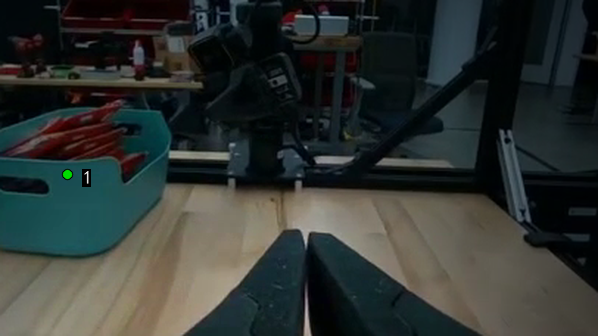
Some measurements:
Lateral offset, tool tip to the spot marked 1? left by 218 millimeters
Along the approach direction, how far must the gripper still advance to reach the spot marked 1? 359 millimeters
